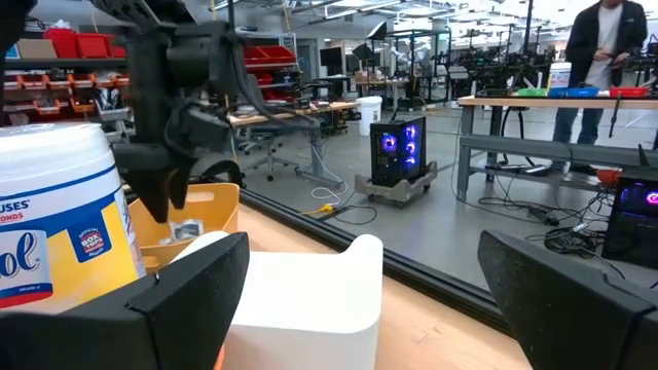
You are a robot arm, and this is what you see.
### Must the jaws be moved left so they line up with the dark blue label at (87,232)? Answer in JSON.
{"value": true}

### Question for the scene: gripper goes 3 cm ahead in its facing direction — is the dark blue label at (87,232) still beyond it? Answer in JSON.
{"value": true}

